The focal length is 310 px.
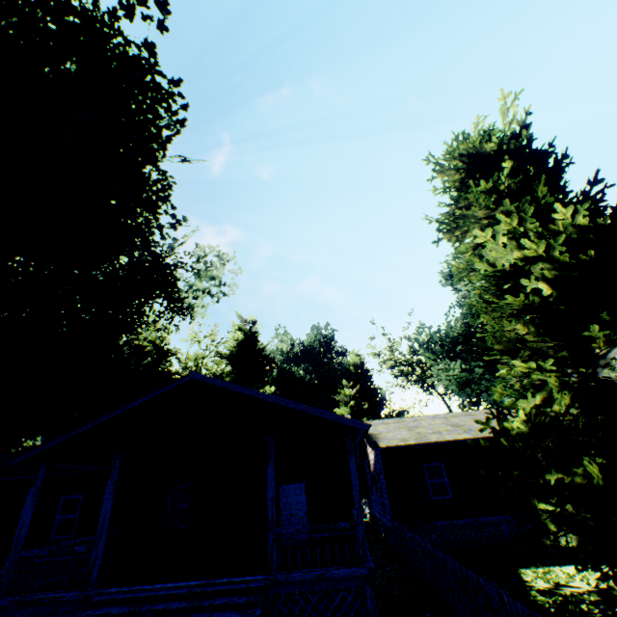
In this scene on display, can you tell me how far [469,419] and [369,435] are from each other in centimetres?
651

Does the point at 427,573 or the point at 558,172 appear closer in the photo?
the point at 558,172

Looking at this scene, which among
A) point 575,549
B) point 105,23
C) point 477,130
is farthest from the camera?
point 105,23

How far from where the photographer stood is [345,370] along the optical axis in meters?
58.1

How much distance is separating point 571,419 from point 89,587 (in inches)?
502

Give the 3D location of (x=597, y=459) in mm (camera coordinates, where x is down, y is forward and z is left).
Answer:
(2680, 5480, -5129)

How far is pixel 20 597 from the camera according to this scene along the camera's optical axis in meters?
8.38

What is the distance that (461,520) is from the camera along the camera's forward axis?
1469 cm

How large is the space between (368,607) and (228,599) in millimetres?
3496

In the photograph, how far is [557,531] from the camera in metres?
5.52

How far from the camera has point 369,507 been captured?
25891 mm

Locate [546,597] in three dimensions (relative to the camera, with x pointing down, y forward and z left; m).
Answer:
(7.58, 8.10, -6.24)

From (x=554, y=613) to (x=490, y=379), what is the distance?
3026 centimetres

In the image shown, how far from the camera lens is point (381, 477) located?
1708 centimetres

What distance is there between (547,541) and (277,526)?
33.0ft

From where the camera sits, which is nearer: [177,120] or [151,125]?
[151,125]

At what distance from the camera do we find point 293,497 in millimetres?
13234

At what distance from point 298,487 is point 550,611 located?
8706 mm

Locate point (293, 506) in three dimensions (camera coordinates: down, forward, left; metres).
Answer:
(8.40, 13.08, 0.63)

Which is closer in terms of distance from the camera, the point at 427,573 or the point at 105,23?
the point at 427,573

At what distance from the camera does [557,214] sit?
6797 millimetres

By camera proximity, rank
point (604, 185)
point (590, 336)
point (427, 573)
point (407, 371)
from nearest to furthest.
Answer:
point (590, 336)
point (604, 185)
point (427, 573)
point (407, 371)

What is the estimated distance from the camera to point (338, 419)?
938 centimetres
